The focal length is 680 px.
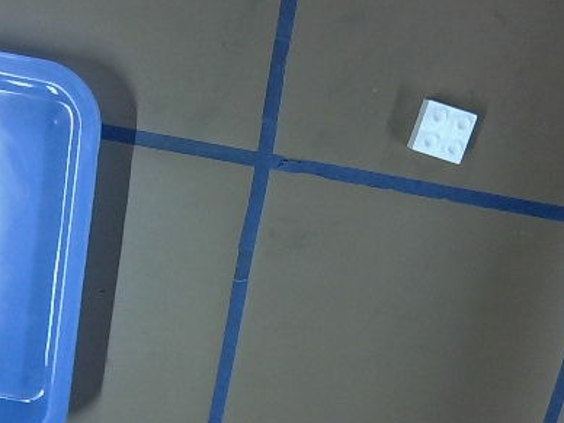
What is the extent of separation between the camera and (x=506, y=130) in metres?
0.44

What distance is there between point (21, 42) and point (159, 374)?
0.24m

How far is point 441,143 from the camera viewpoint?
1.393ft

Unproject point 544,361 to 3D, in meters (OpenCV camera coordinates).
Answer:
(0.185, 0.106, 0.473)

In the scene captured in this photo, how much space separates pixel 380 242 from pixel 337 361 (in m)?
0.09

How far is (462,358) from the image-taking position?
47.3cm

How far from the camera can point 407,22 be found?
1.409 feet

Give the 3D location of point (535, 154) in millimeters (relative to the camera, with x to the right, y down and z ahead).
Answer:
(166, -37, 445)

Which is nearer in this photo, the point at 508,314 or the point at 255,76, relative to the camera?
the point at 255,76

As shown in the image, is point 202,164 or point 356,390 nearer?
point 202,164

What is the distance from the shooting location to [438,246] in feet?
1.50

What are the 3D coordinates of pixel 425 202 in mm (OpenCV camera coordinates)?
(95, -6, 452)

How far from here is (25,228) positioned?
0.46 meters

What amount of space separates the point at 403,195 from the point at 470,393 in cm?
15.3

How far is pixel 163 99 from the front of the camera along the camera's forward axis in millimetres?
440

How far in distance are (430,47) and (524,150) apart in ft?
0.30

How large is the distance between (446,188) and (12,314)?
311 millimetres

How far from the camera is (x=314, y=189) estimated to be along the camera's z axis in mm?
451

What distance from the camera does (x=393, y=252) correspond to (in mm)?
459

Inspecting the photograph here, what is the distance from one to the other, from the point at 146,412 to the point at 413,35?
0.32 m

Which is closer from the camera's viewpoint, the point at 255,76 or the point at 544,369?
the point at 255,76
